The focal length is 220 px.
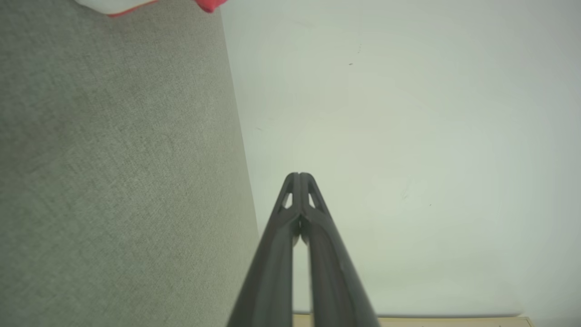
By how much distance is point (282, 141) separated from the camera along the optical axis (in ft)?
1.892

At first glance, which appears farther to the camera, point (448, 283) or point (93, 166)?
point (448, 283)

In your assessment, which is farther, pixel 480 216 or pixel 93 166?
pixel 480 216

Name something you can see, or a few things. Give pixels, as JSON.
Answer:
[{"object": "garment", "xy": [135, 6]}]

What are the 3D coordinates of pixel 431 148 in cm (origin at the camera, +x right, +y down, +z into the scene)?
(35.6, -6.1, 54.6)

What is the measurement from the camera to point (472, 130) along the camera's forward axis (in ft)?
1.680

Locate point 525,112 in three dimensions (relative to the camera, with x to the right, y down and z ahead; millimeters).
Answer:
(543, -139, 478)

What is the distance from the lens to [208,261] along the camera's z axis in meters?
0.287

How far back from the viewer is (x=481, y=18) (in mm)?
405

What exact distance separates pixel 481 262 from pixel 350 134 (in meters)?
0.644

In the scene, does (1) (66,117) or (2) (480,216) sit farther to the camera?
(2) (480,216)

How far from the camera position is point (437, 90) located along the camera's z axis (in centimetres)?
47.9

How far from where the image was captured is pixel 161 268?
0.193 metres

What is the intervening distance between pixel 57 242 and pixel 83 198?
0.026m

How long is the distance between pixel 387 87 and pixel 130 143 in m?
0.500

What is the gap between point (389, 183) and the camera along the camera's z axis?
61.2 cm

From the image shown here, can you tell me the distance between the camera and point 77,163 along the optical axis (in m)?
0.119

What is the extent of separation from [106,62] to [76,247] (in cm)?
11.5
